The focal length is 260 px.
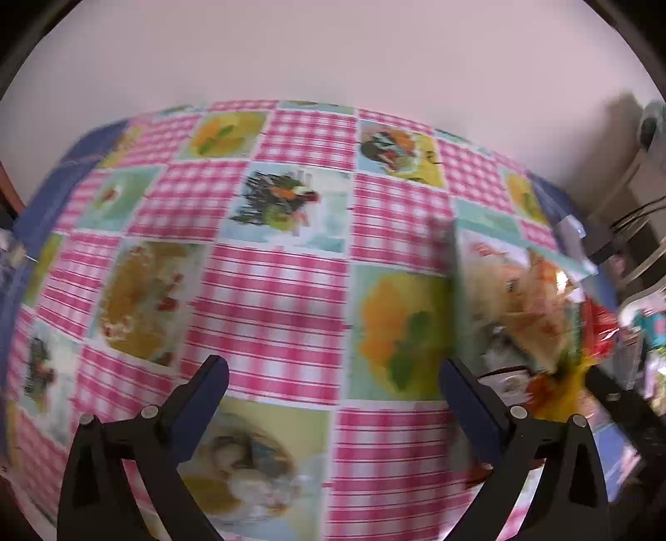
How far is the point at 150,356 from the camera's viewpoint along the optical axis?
0.162 meters

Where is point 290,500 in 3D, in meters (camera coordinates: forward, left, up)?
(0.129, 0.029, -0.150)

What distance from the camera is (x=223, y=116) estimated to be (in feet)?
1.004

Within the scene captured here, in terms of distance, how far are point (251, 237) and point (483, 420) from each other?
8.62 inches

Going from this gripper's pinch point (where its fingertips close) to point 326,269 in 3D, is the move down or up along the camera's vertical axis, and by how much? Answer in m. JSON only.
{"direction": "up", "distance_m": 0.048}

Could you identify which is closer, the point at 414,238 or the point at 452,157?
the point at 414,238

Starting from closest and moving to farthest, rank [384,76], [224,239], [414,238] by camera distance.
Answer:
[224,239]
[414,238]
[384,76]

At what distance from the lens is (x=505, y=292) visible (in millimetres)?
171

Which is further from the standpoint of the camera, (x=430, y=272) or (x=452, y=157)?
(x=452, y=157)

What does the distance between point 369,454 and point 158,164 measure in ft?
1.331

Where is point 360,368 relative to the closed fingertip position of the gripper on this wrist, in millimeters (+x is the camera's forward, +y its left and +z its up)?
(51, -21, -27)

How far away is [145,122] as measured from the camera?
306 millimetres

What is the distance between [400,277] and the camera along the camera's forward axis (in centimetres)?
22.1

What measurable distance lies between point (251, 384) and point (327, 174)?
22.9cm

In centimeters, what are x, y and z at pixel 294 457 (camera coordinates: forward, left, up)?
(14.6, 2.6, -11.8)

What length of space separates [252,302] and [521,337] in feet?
0.708

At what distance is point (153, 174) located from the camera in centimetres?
25.3

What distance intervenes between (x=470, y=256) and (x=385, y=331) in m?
0.093

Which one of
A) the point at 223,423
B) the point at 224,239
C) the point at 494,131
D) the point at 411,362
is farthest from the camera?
the point at 494,131

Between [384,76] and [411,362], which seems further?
[384,76]

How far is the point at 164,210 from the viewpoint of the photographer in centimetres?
22.8

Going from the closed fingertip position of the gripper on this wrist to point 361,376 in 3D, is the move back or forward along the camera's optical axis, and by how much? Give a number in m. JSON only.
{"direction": "forward", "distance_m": 0.049}

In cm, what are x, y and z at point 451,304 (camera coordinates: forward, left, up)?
(21.4, -10.9, -1.7)

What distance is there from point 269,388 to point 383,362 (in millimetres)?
87

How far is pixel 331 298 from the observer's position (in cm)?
20.5

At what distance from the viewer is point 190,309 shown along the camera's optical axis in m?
0.185

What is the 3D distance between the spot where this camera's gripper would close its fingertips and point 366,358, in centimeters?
6.4
